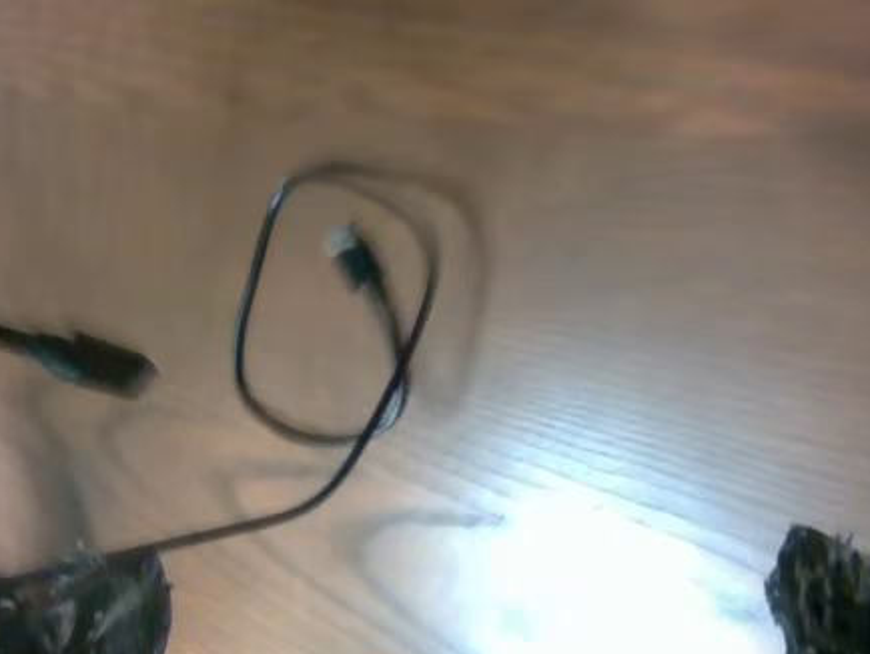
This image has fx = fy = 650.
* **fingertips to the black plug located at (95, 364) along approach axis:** 31.6 cm.
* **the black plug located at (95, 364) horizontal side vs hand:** Left.
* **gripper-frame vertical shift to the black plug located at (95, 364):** Down by 11.1 cm.
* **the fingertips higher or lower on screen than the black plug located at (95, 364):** Lower.
